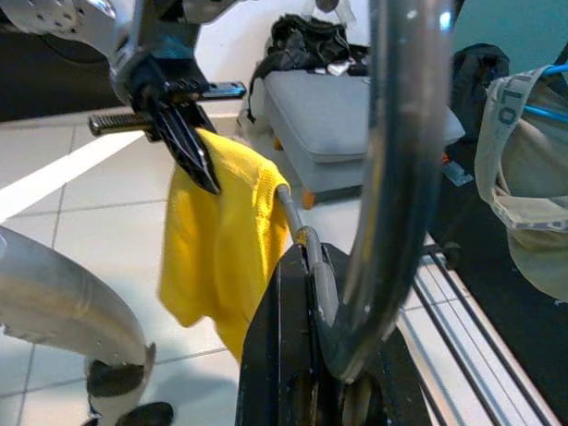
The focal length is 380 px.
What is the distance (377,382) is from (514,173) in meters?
0.43

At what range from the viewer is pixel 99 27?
0.26 metres

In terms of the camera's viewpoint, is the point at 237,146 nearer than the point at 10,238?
Yes

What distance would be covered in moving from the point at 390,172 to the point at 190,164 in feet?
0.69

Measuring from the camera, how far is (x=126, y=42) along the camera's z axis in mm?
258

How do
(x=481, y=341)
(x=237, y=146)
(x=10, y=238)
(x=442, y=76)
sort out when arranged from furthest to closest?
(x=481, y=341) > (x=10, y=238) > (x=237, y=146) > (x=442, y=76)

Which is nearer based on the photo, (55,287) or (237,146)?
(237,146)

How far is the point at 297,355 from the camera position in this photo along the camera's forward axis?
65mm

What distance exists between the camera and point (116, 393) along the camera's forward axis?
0.56m

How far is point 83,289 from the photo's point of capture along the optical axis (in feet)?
1.43

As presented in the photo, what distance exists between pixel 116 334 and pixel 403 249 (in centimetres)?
52.6

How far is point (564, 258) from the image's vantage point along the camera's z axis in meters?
0.41

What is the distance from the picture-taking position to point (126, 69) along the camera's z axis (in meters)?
0.26

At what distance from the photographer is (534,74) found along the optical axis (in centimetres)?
36.4

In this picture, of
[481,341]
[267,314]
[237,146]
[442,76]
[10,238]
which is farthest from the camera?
[481,341]

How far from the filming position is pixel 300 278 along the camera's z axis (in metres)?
0.08

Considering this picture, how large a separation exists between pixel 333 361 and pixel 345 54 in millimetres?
1240

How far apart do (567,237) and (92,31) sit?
1.589 ft

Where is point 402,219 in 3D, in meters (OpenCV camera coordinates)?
(0.016, 0.001, 0.049)

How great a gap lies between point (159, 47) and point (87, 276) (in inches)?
12.70

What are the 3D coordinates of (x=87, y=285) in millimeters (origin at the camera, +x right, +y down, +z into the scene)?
(-236, 86, 447)

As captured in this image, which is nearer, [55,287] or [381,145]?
[381,145]

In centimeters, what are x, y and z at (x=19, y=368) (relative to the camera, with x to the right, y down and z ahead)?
(-57.2, 33.7, 80.9)
